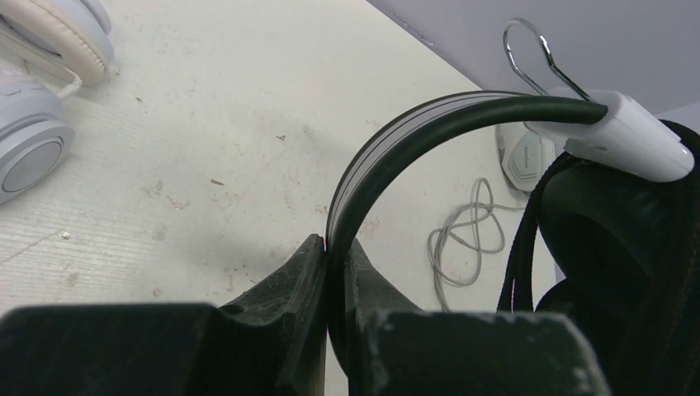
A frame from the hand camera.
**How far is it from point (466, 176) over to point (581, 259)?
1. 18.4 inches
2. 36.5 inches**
1.

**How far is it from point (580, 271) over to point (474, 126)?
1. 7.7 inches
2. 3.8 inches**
2.

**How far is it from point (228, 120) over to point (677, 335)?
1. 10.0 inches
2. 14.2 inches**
2.

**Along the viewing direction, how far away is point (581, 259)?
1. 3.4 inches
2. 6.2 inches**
2.

